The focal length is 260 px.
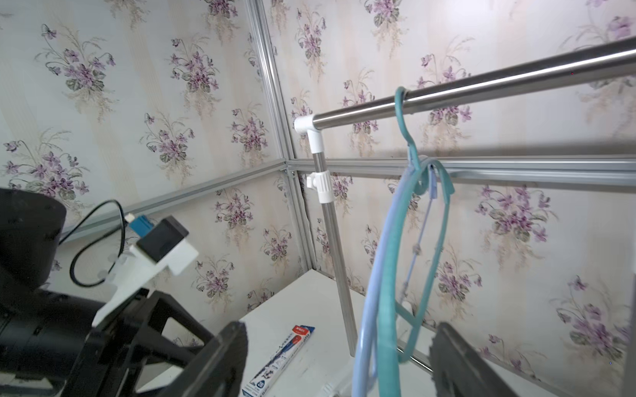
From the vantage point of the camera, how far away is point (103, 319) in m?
0.224

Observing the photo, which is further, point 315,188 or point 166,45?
point 166,45

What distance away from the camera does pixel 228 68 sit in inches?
29.59

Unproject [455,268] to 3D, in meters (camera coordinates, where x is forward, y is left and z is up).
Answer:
(0.554, -0.303, -0.142)

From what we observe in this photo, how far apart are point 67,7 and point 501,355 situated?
112.3 cm

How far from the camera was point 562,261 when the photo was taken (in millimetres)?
403

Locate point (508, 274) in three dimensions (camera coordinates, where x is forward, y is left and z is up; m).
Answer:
(0.473, -0.363, -0.134)

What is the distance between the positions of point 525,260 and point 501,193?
121 mm

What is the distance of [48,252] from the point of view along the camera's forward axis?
21.0 centimetres

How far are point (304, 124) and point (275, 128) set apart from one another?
1.533ft

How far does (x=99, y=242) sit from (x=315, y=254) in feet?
2.007

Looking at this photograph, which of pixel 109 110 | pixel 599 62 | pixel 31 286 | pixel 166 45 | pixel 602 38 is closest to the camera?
pixel 599 62

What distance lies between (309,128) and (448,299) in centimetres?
48.7

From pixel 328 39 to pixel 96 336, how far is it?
650mm

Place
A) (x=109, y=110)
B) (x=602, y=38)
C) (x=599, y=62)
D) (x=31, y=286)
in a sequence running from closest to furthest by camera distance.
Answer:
(x=599, y=62) < (x=31, y=286) < (x=602, y=38) < (x=109, y=110)

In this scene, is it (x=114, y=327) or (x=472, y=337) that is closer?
(x=114, y=327)

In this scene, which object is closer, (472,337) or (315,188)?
(315,188)

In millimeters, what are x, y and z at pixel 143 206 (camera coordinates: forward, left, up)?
(645, 417, -17)

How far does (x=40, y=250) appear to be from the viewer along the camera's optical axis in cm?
20.4

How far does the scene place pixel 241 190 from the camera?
2.701 ft

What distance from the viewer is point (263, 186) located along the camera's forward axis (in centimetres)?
86.7

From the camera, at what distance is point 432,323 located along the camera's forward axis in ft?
2.091

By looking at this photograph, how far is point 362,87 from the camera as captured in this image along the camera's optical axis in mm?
589
